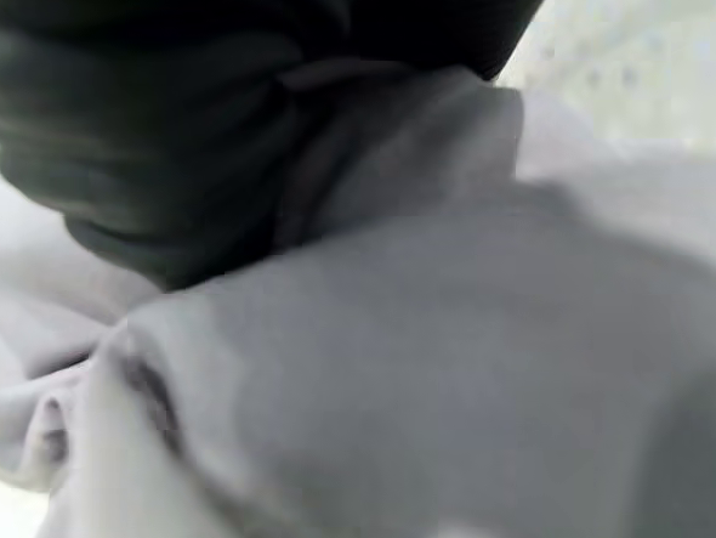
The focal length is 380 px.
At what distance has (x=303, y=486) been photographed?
5.8 cm

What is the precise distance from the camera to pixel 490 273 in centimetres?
8.4

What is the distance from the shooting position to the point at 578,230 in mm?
97

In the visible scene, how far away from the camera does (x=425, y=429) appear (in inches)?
2.56

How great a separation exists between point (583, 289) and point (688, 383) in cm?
2.5

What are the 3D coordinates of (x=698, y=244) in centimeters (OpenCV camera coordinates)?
(8.2, -0.6, 9.6)

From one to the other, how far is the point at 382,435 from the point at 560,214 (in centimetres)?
7.1

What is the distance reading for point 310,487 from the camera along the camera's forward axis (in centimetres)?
5.8

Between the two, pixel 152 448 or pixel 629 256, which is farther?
pixel 629 256

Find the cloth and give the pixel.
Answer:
[459, 347]

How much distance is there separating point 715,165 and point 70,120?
5.81 inches

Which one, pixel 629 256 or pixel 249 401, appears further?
pixel 629 256

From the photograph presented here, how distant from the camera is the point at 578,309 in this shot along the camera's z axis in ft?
0.275

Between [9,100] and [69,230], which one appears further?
[69,230]

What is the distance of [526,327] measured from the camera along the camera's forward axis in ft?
0.262

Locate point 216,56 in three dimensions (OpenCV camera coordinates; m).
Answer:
(-0.017, -0.025, 0.046)

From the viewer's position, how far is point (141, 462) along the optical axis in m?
0.057

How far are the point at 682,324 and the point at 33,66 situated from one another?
0.374 ft
